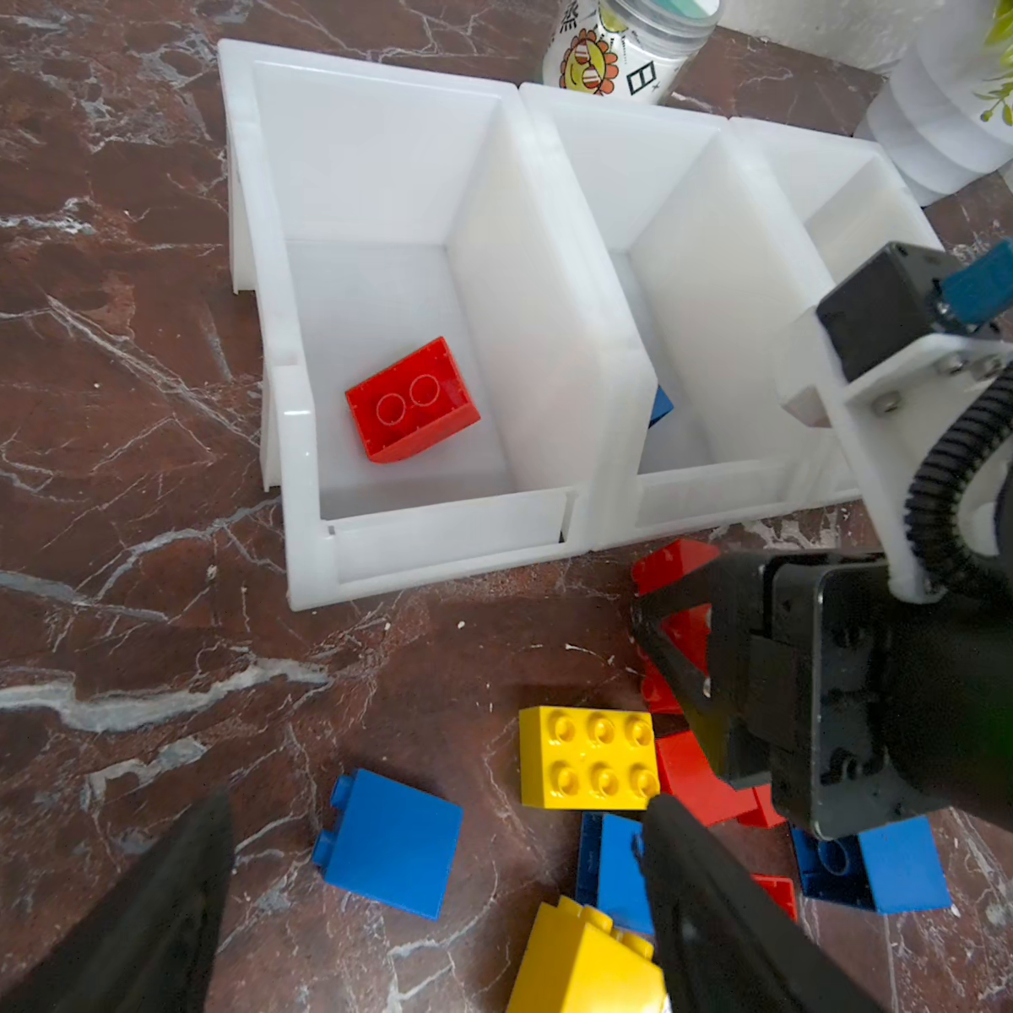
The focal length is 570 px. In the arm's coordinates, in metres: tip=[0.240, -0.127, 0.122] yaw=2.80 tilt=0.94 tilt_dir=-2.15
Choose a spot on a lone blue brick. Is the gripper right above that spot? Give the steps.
Lone blue brick: pixel (391, 842)
Spot straight below the gripper: (331, 812)
Offset right in the picture: about 0.020 m
Offset up in the picture: about -0.008 m
Picture right, in the arm's axes = (cos(yaw), sin(yaw)) = (cos(2.80), sin(2.80)) = (-0.942, 0.335)
Picture up, in the arm's axes = (-sin(yaw), cos(yaw)) = (-0.335, -0.942)
Move = offset right * picture right + offset up * picture up = 0.020 * (-0.942, 0.335) + (-0.008) * (-0.335, -0.942) = (-0.016, 0.014) m
New position = tip + move = (0.240, -0.127) + (-0.016, 0.014) = (0.224, -0.113) m
Distance to move = sqrt((-0.016)^2 + 0.014^2) = 0.021 m
Lined up (within 0.02 m)? 0.021 >= 0.02, so no
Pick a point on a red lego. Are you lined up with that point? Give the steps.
Red lego: pixel (412, 400)
Spot straight below the gripper: (331, 812)
Offset right in the picture: about 0.021 m
Offset up in the picture: about 0.142 m
Picture right, in the arm's axes = (cos(yaw), sin(yaw)) = (cos(2.80), sin(2.80)) = (-0.942, 0.335)
Picture up, in the arm's axes = (-sin(yaw), cos(yaw)) = (-0.335, -0.942)
Move = offset right * picture right + offset up * picture up = 0.021 * (-0.942, 0.335) + 0.142 * (-0.335, -0.942) = (-0.067, -0.127) m
New position = tip + move = (0.240, -0.127) + (-0.067, -0.127) = (0.173, -0.254) m
Distance to move = sqrt((-0.067)^2 + (-0.127)^2) = 0.144 m
Lined up (within 0.02 m)? 0.144 >= 0.02, so no
